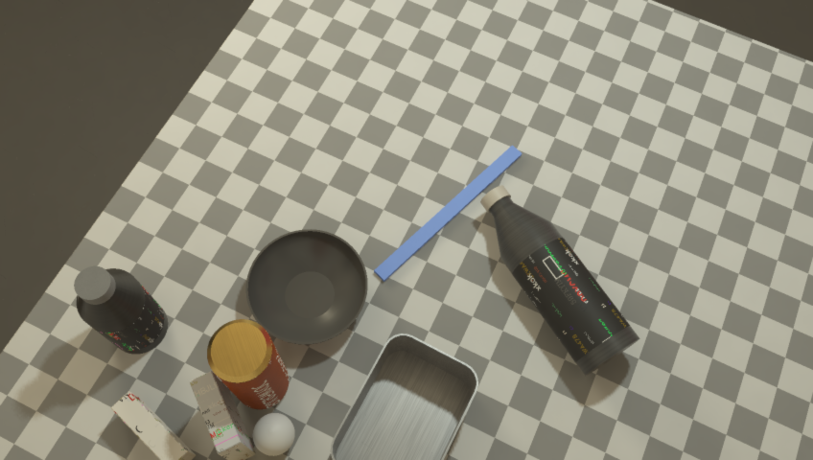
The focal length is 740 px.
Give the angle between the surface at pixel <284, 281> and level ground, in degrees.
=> 26°.
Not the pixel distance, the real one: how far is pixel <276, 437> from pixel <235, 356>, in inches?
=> 4.4 inches.
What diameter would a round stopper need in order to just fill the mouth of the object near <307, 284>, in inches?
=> 4.6 inches.
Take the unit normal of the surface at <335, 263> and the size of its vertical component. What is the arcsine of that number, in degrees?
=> 57°.
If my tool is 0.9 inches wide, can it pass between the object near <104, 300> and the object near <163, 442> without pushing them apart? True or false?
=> True.
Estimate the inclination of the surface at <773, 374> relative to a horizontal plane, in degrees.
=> 0°.
